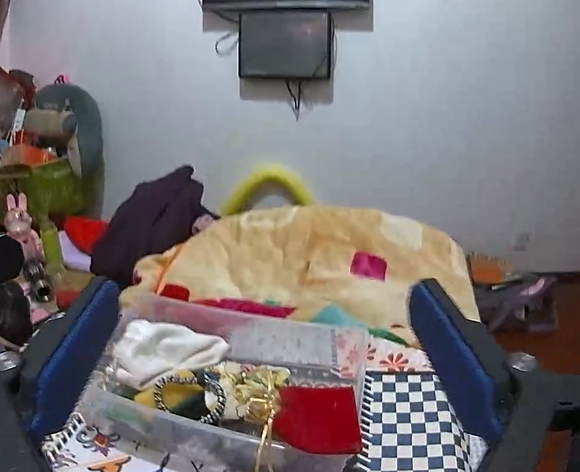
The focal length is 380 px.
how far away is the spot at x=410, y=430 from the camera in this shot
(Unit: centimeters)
33.4 centimeters
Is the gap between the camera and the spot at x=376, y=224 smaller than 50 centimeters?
no
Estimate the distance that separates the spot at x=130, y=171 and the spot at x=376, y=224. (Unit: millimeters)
1386 millimeters
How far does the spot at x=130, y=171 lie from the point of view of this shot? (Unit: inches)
71.1 inches
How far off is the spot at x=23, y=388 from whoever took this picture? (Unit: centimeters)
6.7 centimeters
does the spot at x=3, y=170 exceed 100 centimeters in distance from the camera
yes
